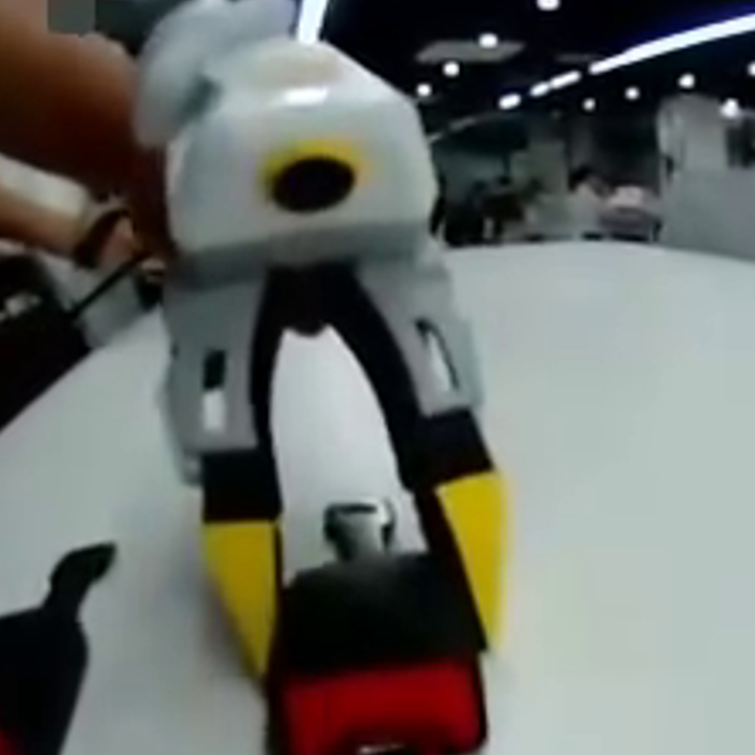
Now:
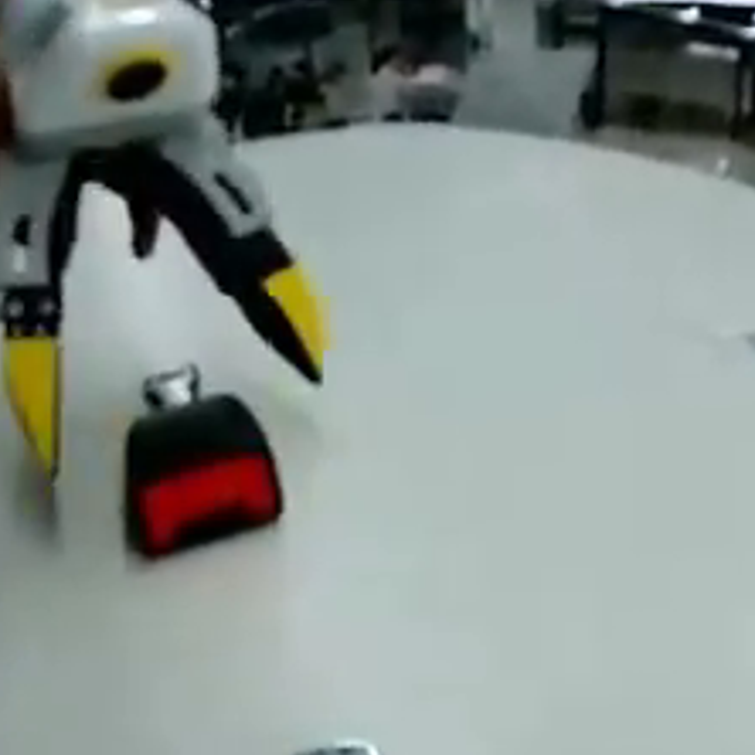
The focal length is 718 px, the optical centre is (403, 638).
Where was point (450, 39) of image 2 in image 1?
[644, 160]
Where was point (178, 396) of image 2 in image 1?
[368, 539]
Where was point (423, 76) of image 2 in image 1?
[620, 198]
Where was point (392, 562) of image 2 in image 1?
out of view
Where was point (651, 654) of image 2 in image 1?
out of view
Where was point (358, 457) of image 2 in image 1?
[585, 654]
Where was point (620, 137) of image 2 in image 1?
out of view
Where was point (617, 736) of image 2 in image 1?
out of view
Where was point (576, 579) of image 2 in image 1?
out of view
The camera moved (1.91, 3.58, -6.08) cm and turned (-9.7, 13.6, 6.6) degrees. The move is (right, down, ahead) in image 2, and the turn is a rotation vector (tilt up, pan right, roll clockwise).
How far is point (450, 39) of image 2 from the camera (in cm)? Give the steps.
Match in image 1: (644, 160)
Lens distortion: too large to triangulate
Depth: about 438.8 cm
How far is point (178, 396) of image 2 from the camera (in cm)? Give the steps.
Match in image 1: (368, 539)
Lens distortion: too large to triangulate
Depth: about 30.7 cm
